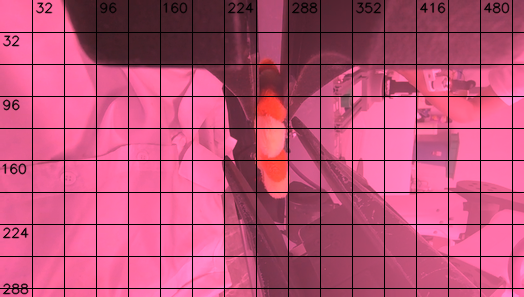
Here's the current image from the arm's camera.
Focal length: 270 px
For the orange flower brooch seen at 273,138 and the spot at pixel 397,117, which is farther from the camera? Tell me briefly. Probably the spot at pixel 397,117.
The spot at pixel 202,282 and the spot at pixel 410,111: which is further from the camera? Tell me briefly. Probably the spot at pixel 410,111.
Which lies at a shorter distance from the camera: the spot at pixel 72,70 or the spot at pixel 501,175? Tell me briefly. The spot at pixel 72,70 is closer to the camera.
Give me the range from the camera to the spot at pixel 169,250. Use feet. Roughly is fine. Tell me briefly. Close to 1 foot.
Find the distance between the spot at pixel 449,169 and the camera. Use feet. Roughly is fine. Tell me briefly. Depth: 8 feet.
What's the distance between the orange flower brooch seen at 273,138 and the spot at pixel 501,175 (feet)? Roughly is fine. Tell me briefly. Somewhere around 10 feet.
